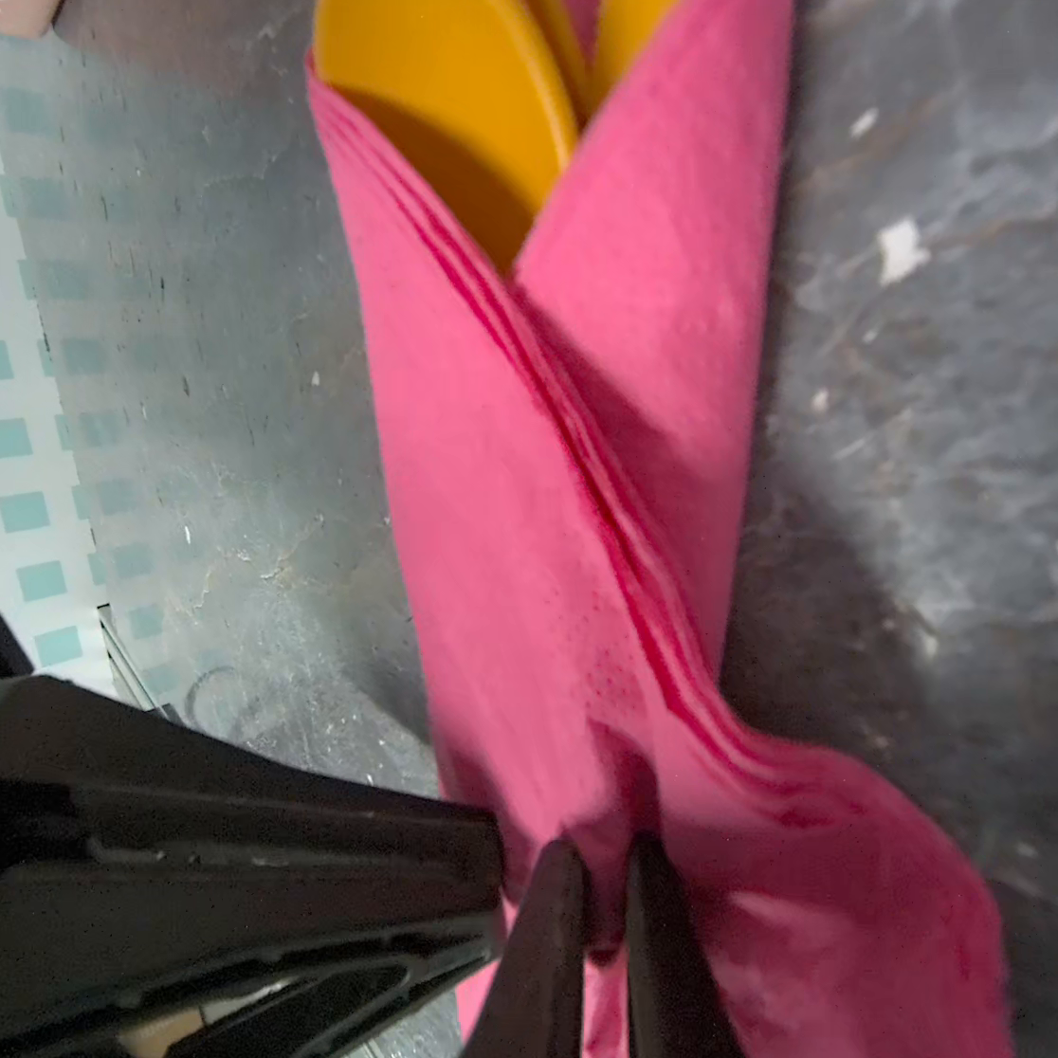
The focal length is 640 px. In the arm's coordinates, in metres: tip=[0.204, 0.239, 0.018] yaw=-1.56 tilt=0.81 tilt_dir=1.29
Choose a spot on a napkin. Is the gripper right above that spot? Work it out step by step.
Napkin: pixel (561, 380)
Going straight down, the gripper lands at: (639, 851)
Offset right in the picture ~ 0.004 m
Offset up in the picture ~ 0.069 m
Picture right, in the arm's axes = (cos(yaw), sin(yaw)) = (cos(-1.56), sin(-1.56)) = (0.011, -1.000)
Picture up, in the arm's axes = (-sin(yaw), cos(yaw)) = (1.000, 0.011)
Move = offset right * picture right + offset up * picture up = 0.004 * (0.011, -1.000) + 0.069 * (1.000, 0.011) = (0.069, -0.003) m
Goal = tip + move = (0.204, 0.239) + (0.069, -0.003) = (0.273, 0.236) m
Length of the move = sqrt(0.069**2 + (-0.003)**2) = 0.069 m
Lined up (within 0.02 m)? 0.069 >= 0.02, so no
